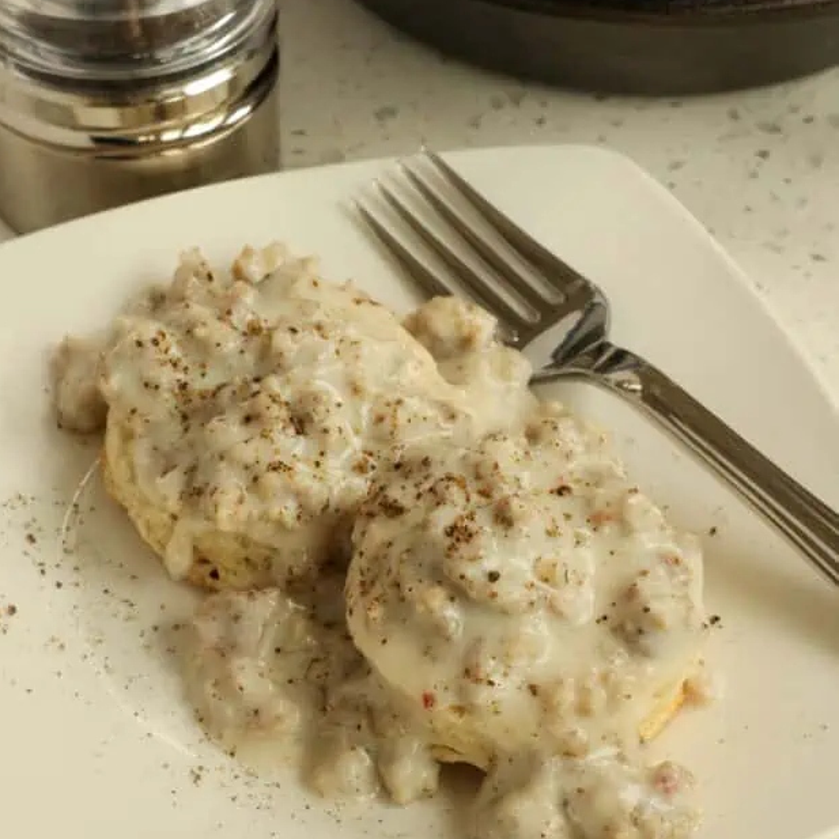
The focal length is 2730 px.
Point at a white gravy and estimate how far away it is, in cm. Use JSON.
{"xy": [416, 548], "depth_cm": 45.7}
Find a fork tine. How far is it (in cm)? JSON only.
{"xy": [460, 268], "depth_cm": 53.5}
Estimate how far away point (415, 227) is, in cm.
53.8
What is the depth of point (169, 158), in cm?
55.3
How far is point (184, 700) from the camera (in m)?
0.468
